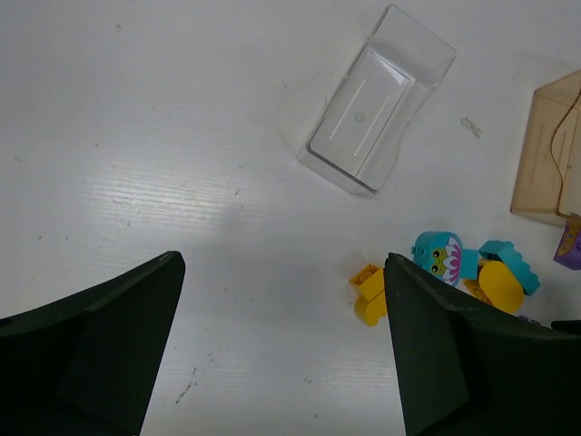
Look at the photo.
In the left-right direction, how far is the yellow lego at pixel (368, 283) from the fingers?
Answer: I'd say 8.3 cm right.
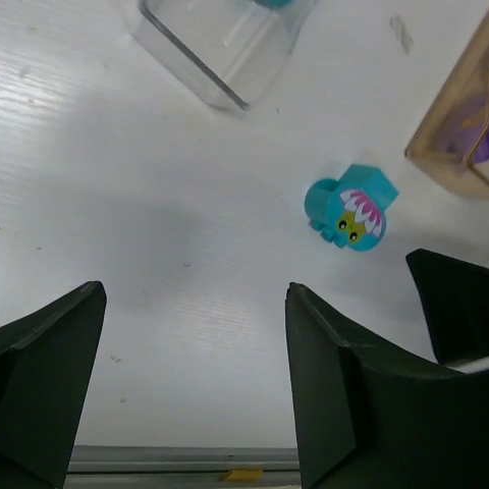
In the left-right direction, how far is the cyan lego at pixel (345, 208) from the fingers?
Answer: I'd say 11.3 cm right.
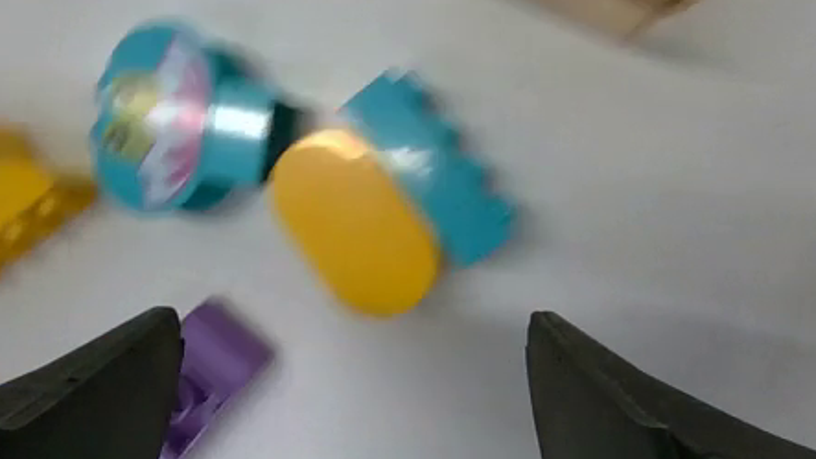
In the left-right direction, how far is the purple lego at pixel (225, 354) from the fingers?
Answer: I'd say 4.7 cm left.
